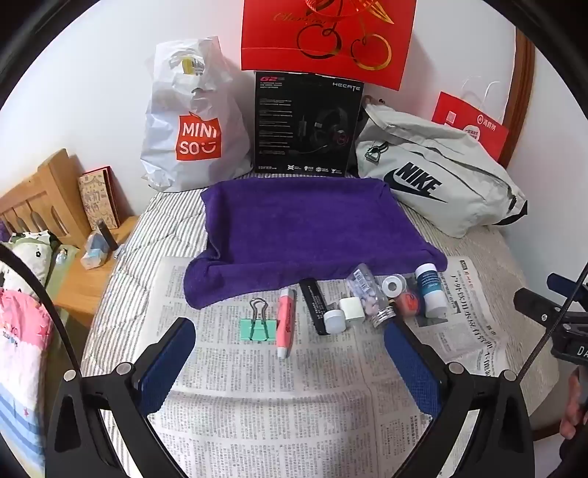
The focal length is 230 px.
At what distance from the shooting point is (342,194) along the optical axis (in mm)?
435

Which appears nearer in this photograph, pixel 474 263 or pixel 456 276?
pixel 456 276

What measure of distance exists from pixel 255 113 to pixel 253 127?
0.049 m

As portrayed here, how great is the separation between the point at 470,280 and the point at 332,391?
31.6 centimetres

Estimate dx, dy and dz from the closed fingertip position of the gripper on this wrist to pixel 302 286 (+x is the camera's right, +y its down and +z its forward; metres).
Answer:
(0.015, 0.005, 0.160)

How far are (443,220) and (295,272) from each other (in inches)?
13.37

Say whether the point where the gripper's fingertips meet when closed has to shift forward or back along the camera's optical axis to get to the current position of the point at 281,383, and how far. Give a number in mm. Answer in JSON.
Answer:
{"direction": "forward", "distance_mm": 82}

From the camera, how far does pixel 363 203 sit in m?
0.429

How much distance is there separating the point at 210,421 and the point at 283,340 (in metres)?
0.122

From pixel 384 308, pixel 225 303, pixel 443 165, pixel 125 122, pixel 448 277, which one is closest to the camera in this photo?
pixel 384 308

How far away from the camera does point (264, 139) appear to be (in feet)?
1.398

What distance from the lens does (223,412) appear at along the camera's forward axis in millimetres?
177

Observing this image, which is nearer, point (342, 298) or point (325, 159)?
point (342, 298)

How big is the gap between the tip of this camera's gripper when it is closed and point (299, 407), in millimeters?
128

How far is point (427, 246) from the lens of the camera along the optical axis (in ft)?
1.016

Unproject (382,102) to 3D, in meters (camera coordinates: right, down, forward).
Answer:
(0.208, -0.347, 0.393)

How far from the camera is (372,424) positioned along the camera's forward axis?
0.572 ft

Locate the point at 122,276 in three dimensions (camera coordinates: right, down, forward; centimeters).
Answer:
(-26.9, 3.4, 28.6)

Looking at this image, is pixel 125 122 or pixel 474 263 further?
pixel 125 122

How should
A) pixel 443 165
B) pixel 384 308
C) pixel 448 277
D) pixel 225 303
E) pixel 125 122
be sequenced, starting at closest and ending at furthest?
1. pixel 384 308
2. pixel 225 303
3. pixel 448 277
4. pixel 443 165
5. pixel 125 122

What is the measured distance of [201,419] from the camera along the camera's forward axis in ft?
0.556

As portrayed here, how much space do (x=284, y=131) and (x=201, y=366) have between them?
0.436 metres

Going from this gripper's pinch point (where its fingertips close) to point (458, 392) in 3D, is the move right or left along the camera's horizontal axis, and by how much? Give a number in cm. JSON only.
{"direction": "right", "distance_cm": 5.6}

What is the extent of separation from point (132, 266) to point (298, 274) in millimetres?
267

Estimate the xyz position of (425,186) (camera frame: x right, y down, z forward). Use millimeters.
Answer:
(271, -137, 379)

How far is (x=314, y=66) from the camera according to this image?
30.2 cm

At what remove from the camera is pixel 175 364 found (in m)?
0.080
